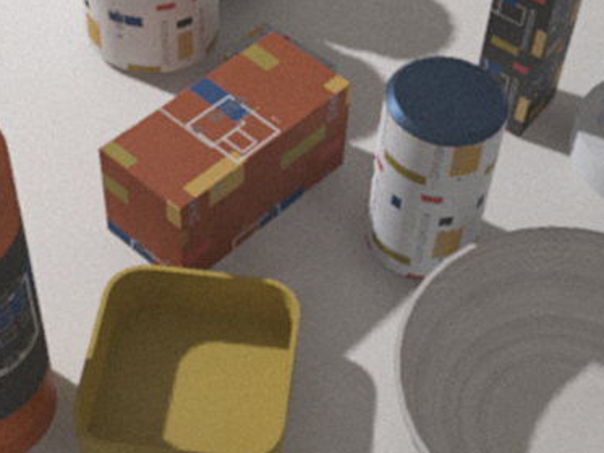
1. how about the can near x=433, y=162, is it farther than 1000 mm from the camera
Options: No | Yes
No
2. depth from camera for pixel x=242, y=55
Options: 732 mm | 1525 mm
732 mm
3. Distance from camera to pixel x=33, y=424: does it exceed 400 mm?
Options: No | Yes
Yes
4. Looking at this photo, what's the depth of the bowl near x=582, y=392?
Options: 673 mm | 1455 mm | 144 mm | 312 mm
673 mm
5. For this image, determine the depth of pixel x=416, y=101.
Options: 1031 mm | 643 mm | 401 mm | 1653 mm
643 mm
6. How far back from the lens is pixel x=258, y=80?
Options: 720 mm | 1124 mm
720 mm
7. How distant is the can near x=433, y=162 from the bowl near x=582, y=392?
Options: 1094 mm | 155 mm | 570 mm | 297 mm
155 mm
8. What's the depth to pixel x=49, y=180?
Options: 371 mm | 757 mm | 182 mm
757 mm
